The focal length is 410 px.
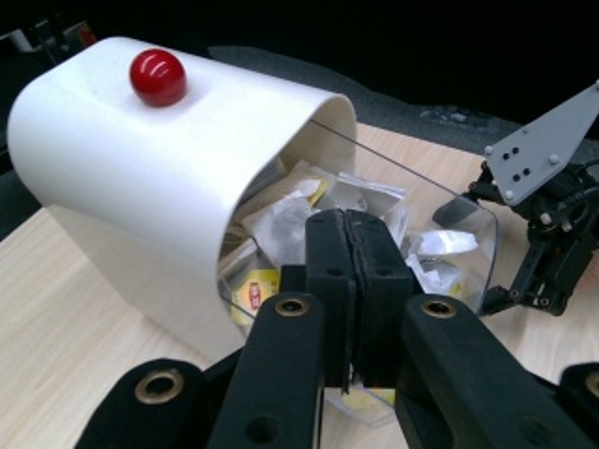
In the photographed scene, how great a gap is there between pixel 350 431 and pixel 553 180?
223 millimetres

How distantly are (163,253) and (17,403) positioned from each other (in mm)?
254

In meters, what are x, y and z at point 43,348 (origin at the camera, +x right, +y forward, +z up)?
(-0.225, 0.360, -0.110)

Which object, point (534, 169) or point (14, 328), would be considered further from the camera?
point (14, 328)

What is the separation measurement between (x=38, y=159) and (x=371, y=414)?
0.22 meters

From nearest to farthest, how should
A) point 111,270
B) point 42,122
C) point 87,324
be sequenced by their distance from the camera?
point 42,122
point 111,270
point 87,324

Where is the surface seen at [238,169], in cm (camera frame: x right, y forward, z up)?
(-2.5, 16.8, 2.3)

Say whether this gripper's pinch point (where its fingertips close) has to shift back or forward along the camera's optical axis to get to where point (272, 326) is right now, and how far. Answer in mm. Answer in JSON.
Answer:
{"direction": "back", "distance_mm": 46}

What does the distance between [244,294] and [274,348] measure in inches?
6.41

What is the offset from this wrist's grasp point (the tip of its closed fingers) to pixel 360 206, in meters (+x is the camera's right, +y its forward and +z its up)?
(0.027, 0.144, 0.019)

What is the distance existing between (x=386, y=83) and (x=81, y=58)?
131.6cm

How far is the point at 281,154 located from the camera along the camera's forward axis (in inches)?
11.06

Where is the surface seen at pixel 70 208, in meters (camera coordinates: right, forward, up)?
(-0.126, 0.226, 0.009)

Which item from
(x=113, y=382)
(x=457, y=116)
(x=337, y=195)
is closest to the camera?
(x=337, y=195)

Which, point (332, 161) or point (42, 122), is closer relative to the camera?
point (42, 122)

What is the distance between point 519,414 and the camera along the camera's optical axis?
0.05 m

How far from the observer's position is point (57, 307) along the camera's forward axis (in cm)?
38.5

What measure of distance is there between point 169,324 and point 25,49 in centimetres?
188.7

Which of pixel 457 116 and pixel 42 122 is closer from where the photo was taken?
pixel 42 122

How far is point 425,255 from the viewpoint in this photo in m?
0.22

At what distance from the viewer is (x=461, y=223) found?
0.23m

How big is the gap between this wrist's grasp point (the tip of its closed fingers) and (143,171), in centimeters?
11.3

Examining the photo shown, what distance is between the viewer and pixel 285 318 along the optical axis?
0.07m

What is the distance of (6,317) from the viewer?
1.260 ft

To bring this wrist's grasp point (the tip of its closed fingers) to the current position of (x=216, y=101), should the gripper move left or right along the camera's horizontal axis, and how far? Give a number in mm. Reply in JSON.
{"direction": "left", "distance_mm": 52}

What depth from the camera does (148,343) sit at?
35.3cm

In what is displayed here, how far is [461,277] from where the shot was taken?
22.7 cm
